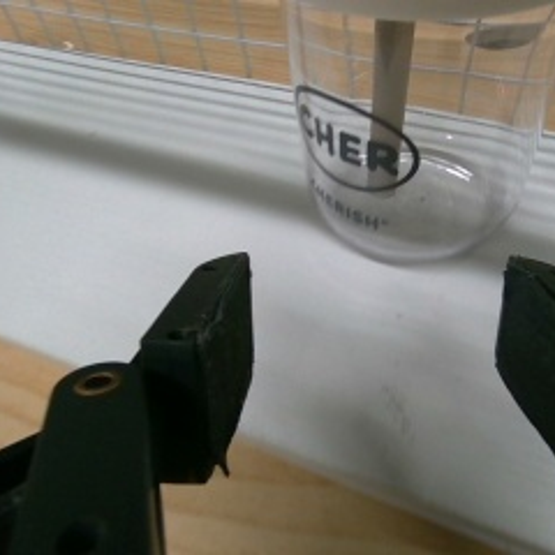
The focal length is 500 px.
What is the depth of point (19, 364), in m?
0.17
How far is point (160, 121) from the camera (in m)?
0.22
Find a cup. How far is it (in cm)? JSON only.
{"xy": [426, 75], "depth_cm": 11.1}
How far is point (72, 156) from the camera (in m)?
0.21
